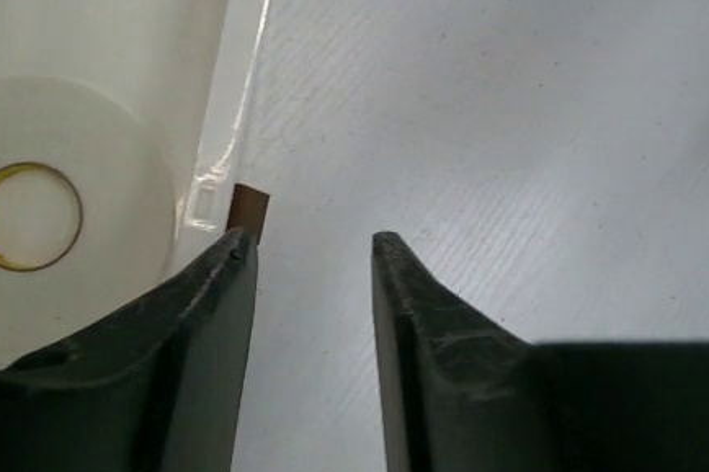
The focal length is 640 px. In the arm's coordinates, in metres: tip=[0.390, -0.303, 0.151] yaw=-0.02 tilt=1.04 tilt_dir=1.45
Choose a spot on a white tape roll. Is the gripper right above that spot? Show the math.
White tape roll: pixel (23, 216)
Going straight down, the gripper lands at: (275, 256)
Gap right in the image ≈ -0.104 m
Gap up in the image ≈ 0.015 m
Image right, in the arm's axes = (cos(yaw), sin(yaw)) = (cos(-0.02), sin(-0.02)) = (1.000, -0.020)
Image up, in the arm's axes = (-sin(yaw), cos(yaw)) = (0.020, 1.000)
Move = gap right * image right + gap up * image up = -0.104 * (1.000, -0.020) + 0.015 * (0.020, 1.000) = (-0.104, 0.017) m
New position = tip + move = (0.390, -0.303) + (-0.104, 0.017) = (0.286, -0.286) m
Length of the move = sqrt((-0.104)^2 + 0.017^2) = 0.105 m
Lined up (within 0.02 m)? 0.105 >= 0.02, so no
